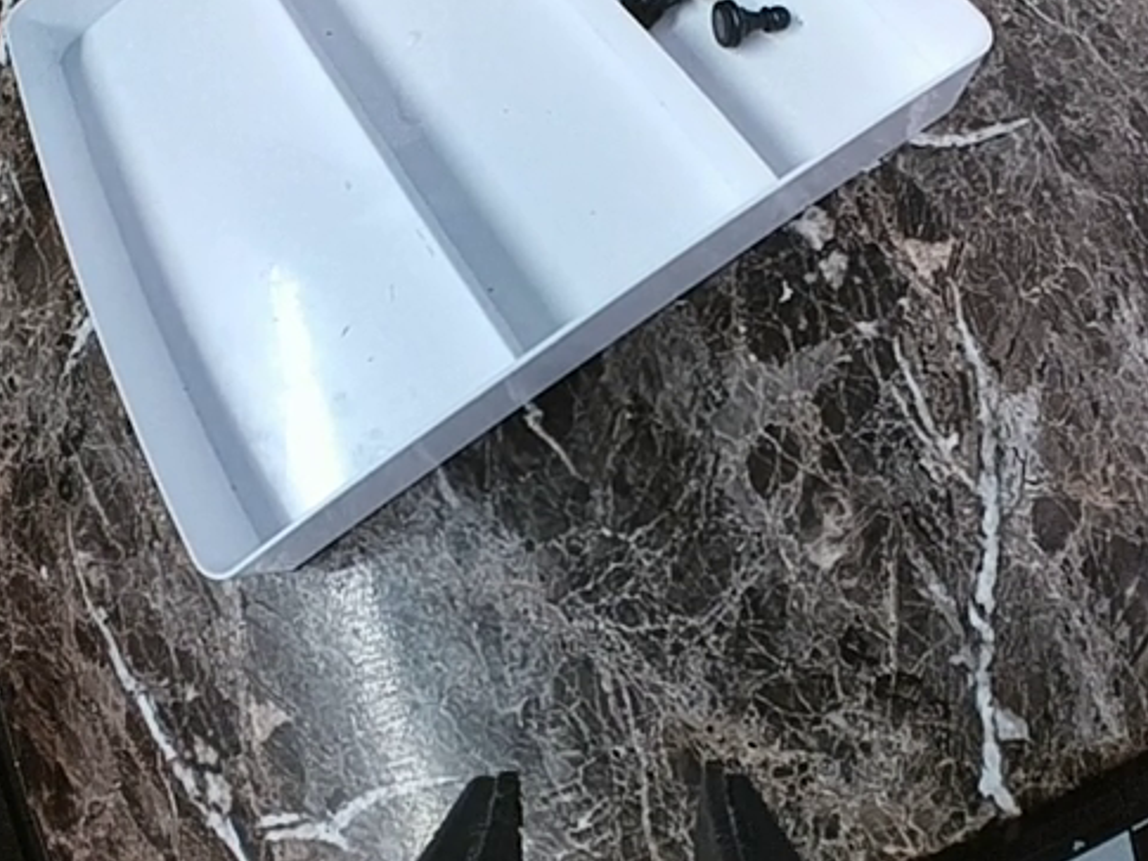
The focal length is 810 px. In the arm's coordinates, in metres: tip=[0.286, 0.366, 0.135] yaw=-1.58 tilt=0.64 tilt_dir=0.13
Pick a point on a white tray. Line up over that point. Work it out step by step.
White tray: at (377, 166)
Where the gripper would land: (656, 671)
Error right in the image ~ -0.086 m
Error up in the image ~ 0.153 m
Image right, in the arm's axes = (cos(yaw), sin(yaw)) = (cos(-1.58), sin(-1.58)) = (-0.009, -1.000)
Image up, in the arm's axes = (-sin(yaw), cos(yaw)) = (1.000, -0.009)
Move = error right * image right + error up * image up = -0.086 * (-0.009, -1.000) + 0.153 * (1.000, -0.009) = (0.154, 0.085) m
Target = tip + move = (0.286, 0.366) + (0.154, 0.085) = (0.440, 0.451) m
Distance to move = sqrt(0.154**2 + 0.085**2) = 0.176 m
Lined up already (within 0.02 m)? 0.176 >= 0.02, so no
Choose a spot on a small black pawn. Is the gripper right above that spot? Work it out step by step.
Small black pawn: at (734, 20)
Where the gripper would land: (656, 671)
Error right in the image ~ 0.029 m
Error up in the image ~ 0.190 m
Image right, in the arm's axes = (cos(yaw), sin(yaw)) = (cos(-1.58), sin(-1.58)) = (-0.009, -1.000)
Image up, in the arm's axes = (-sin(yaw), cos(yaw)) = (1.000, -0.009)
Move = error right * image right + error up * image up = 0.029 * (-0.009, -1.000) + 0.190 * (1.000, -0.009) = (0.190, -0.031) m
Target = tip + move = (0.286, 0.366) + (0.190, -0.031) = (0.476, 0.335) m
Distance to move = sqrt(0.190**2 + (-0.031)**2) = 0.193 m
Lined up (within 0.02 m)? 0.193 >= 0.02, so no
